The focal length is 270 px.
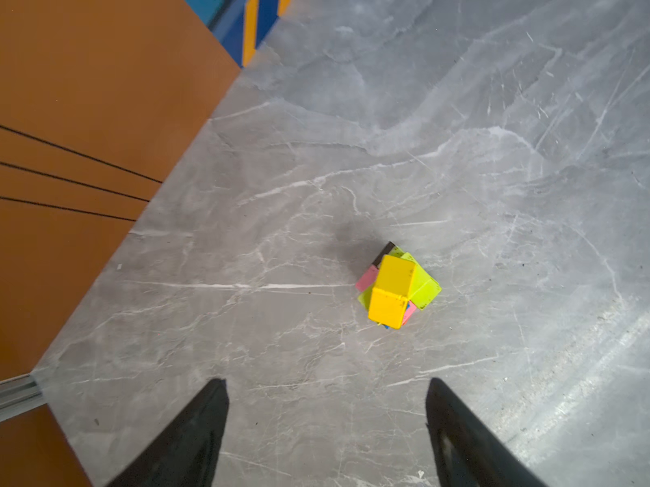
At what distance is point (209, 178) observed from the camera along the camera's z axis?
1.338 feet

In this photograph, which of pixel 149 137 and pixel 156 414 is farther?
pixel 156 414

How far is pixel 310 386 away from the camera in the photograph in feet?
1.14

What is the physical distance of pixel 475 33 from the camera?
32.0 centimetres

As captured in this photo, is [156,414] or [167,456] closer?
[167,456]

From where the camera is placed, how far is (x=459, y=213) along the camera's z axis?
31.3 cm

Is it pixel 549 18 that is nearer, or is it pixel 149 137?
pixel 549 18

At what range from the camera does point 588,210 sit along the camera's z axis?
28.0 cm

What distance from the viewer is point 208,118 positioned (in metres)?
0.41

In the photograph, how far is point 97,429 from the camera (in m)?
0.43

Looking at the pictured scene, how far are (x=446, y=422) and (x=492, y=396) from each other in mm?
276

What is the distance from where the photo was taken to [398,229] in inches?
12.98

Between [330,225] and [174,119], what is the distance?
0.26 metres

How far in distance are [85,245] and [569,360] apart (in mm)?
620

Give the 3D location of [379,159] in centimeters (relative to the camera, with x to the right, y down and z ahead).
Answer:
(6.8, -9.9, 34.1)

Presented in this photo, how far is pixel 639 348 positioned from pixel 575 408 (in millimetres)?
81

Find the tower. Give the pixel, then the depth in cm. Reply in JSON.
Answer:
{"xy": [397, 290], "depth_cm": 21.7}

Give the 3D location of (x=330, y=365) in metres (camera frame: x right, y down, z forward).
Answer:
(0.006, 0.141, 0.342)
